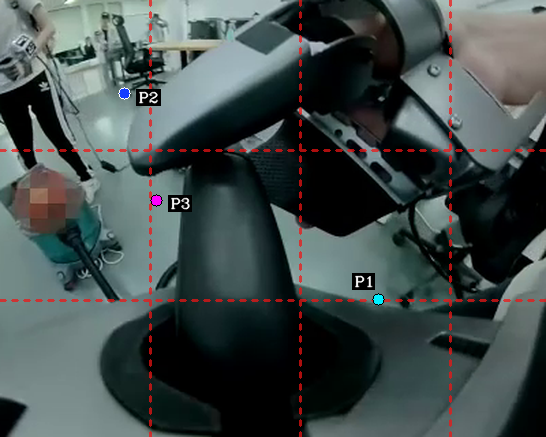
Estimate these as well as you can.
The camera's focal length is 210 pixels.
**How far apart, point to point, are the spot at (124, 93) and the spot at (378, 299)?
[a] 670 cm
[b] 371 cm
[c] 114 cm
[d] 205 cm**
b

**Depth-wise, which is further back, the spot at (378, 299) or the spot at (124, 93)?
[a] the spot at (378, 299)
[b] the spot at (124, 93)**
b

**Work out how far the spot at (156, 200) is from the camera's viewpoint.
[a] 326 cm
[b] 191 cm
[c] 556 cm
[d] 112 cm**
d

